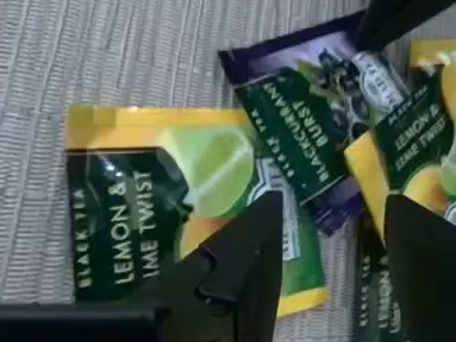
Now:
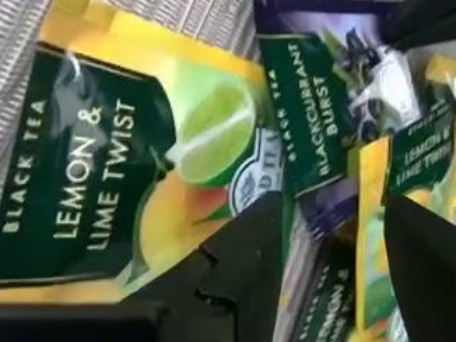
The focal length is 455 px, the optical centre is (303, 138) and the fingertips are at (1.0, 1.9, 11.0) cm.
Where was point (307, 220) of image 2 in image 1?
[322, 221]
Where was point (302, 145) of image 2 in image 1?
[298, 161]
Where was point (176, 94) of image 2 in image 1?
[180, 153]
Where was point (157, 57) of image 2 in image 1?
[157, 132]
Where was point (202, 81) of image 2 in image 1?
[198, 138]
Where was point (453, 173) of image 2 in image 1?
out of view
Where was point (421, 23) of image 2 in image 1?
[381, 21]
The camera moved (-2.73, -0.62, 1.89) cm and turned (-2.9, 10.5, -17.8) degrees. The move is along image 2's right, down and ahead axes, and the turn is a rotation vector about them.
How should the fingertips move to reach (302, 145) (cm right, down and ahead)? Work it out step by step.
Same point in image 1: (298, 161)
Lens distortion: small
Corrected for the turn = (298, 161) rotated by (2.9, -10.5, 17.8) degrees = (211, 123)
Disparity in x = 211 − 302 = -91 px
Pixels from centre = 211 − 303 = -92 px
Depth = (focal length × move right − pixels from centre × move ahead) / disparity = (455 × (-2.73) − (-92) × 1.89) / (-91) = (-1242.15 − (-173.88)) / (-91) = -1068.27 / (-91) = 11.7 cm
Right of the camera = (x − centre x) × depth / focal length = (302 − 303) × 11.7 / 455 = 0.0 cm
Down from the camera = (y − centre y) × depth / focal length = (145 − 138) × 11.7 / 455 = 0.2 cm
Offset = (right, down, depth) − fingertips = (0.0, 0.2, 11.7) − (1.0, 1.9, 11.0) = (-1.0, -1.7, 0.7) cm
If I closed now, would that point be between the fingertips? maybe
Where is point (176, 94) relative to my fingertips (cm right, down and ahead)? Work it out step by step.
Same point in image 1: (180, 153)
Lens distortion: small
Corrected for the turn = (180, 153) rotated by (2.9, -10.5, 17.8) degrees = (91, 76)
Disparity in x = 91 − 176 = -85 px
Pixels from centre = 91 − 303 = -212 px
Depth = (focal length × move right − pixels from centre × move ahead) / disparity = (455 × (-2.73) − (-212) × 1.89) / (-85) = (-1242.15 − (-400.68)) / (-85) = -841.47 / (-85) = 9.9 cm
Right of the camera = (x − centre x) × depth / focal length = (176 − 303) × 9.9 / 455 = -2.8 cm
Down from the camera = (y − centre y) × depth / focal length = (94 − 138) × 9.9 / 455 = -1.0 cm
Offset = (right, down, depth) − fingertips = (-2.8, -1.0, 9.9) − (1.0, 1.9, 11.0) = (-3.8, -2.9, -1.1) cm
If I closed now, would that point be between the fingertips? no
